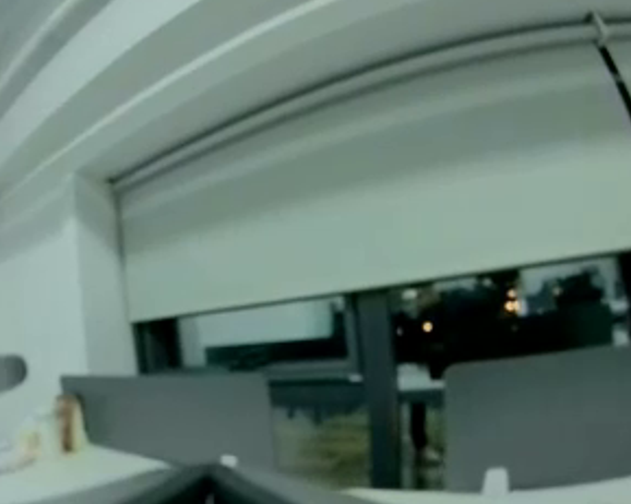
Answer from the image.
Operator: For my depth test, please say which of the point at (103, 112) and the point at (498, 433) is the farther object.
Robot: the point at (103, 112)
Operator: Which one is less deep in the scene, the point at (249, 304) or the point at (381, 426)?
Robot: the point at (381, 426)
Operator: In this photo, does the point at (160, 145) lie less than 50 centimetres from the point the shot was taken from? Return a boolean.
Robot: false
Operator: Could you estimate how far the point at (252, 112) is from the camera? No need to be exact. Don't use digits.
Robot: one hundred four centimetres
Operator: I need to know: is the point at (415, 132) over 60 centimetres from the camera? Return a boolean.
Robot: true
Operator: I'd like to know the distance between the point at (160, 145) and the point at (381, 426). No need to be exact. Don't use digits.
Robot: one hundred sixteen centimetres
